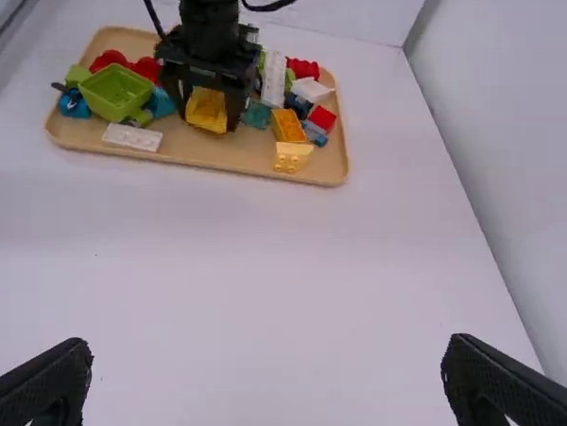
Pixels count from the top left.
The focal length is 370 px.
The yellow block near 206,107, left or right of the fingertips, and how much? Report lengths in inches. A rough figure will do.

3 in left.

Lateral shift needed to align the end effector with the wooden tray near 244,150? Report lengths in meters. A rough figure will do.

0.03 m left.

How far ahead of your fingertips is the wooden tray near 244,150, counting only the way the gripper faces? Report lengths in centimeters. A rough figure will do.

41 cm.

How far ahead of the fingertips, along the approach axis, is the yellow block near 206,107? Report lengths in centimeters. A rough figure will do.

41 cm.

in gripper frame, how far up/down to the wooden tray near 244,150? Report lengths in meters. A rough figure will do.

0.06 m down.

